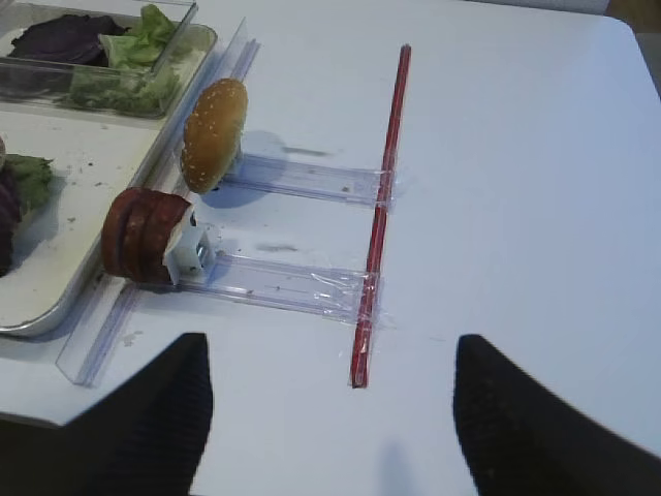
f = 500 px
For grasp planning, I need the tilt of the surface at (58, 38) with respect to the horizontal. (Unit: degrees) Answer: 5°.
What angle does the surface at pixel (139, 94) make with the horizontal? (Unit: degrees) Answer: 85°.
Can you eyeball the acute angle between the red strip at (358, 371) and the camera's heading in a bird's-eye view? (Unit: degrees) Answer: 8°.
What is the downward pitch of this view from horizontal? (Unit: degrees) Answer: 53°.
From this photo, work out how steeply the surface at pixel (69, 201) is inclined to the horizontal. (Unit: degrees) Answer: 1°.
